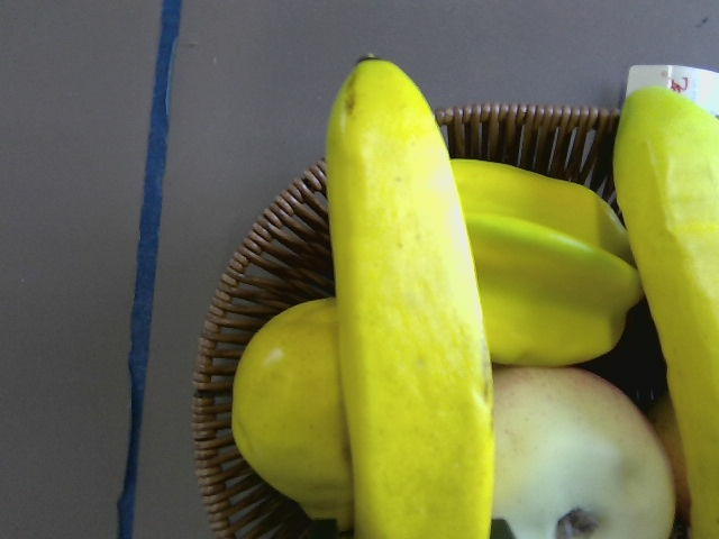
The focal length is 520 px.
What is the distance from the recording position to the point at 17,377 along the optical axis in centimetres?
25.3

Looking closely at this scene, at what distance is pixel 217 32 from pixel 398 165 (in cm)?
16.3

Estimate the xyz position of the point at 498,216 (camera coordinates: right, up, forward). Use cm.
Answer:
(4.7, 1.8, 17.6)

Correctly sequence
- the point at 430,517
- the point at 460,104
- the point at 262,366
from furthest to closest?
the point at 460,104 → the point at 262,366 → the point at 430,517

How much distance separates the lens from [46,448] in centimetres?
25.1

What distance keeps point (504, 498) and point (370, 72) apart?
13.0 cm

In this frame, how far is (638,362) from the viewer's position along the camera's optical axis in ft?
0.616

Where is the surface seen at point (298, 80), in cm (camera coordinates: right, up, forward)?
(-2.9, 8.8, 24.4)

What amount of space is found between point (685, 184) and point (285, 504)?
0.615ft

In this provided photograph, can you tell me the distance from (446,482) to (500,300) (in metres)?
0.066

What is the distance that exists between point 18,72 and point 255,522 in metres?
0.241

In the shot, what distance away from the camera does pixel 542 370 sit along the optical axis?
6.90 inches

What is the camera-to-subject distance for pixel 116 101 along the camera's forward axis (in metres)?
0.251

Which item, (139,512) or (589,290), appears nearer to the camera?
(589,290)

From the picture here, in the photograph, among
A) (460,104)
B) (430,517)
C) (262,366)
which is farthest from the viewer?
(460,104)

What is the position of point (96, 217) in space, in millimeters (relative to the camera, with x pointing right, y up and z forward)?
(-128, 24, 251)

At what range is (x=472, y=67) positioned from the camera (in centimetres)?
23.8

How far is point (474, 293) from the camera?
0.133 meters

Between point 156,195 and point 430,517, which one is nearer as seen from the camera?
point 430,517

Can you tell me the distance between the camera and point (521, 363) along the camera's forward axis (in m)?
0.177

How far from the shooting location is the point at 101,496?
248mm

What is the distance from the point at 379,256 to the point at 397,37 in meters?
0.153
